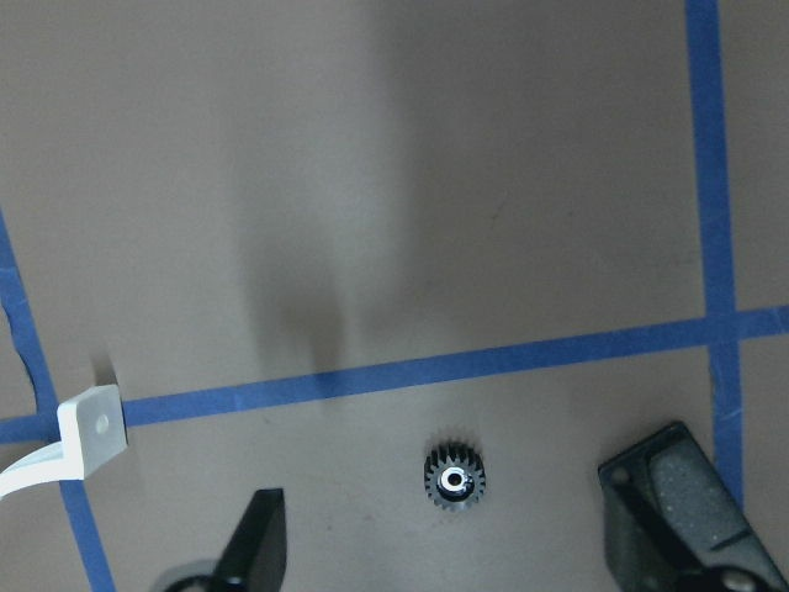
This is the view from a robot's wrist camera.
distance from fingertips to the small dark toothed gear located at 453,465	43 mm
